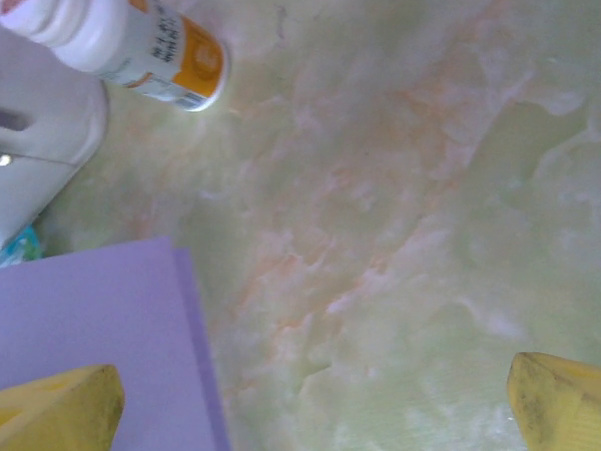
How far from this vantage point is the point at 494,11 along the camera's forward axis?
166 mm

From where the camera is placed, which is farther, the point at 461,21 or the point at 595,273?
the point at 461,21

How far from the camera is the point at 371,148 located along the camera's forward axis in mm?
193

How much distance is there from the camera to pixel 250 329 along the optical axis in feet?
0.749

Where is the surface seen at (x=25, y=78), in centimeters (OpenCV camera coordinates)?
(-17.9, -9.6, 25.2)

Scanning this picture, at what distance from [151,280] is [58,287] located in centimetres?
4.0

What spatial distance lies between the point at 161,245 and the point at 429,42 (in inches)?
6.53

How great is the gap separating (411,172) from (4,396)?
164 mm

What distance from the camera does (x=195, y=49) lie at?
21.4 cm

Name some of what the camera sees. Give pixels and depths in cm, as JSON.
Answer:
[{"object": "teal packet", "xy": [19, 247], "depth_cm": 33.3}]

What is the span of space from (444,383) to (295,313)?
0.082 meters

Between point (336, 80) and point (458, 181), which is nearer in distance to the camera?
point (458, 181)

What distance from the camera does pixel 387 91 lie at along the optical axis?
189 mm

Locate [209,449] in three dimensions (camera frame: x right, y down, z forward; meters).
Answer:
(-0.044, 0.107, 0.185)

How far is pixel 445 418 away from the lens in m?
0.173

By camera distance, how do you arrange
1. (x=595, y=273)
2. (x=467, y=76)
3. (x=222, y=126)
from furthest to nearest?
(x=222, y=126) > (x=467, y=76) > (x=595, y=273)

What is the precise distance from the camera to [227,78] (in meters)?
0.239

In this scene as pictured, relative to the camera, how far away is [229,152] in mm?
238
